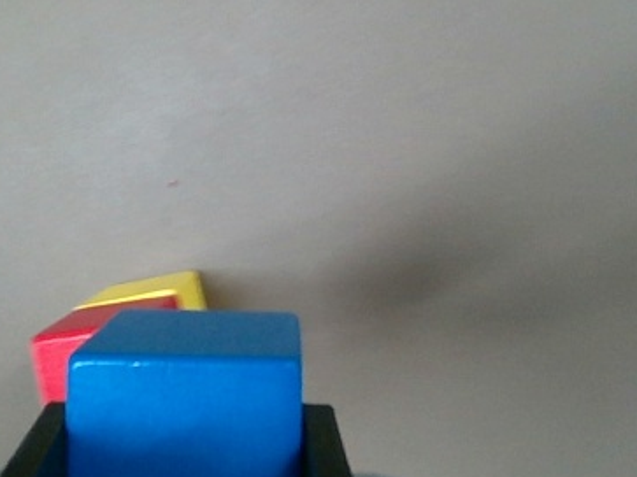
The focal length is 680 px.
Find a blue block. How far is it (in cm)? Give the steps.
Location: (185, 407)
Endpoints: (69, 451), (299, 451)
Size in the image = 299 - 69 = 230 px
Actual size: about 4.7 cm
Depth = focal length * actual size / size in the image = 680 * 4.7 / 230 = 13.9 cm
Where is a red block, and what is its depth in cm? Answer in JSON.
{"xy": [51, 349], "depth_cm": 25.8}
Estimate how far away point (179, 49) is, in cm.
34.8
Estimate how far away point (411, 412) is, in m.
0.345
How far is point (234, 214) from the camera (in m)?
0.351
